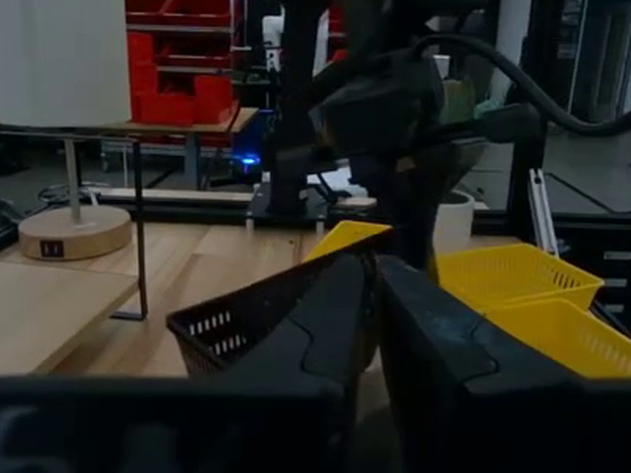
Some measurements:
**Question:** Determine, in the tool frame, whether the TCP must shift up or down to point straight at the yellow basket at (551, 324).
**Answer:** Down.

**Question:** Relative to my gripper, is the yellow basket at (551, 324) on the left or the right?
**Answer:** right

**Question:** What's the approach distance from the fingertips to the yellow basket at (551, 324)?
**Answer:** 0.297 meters forward.

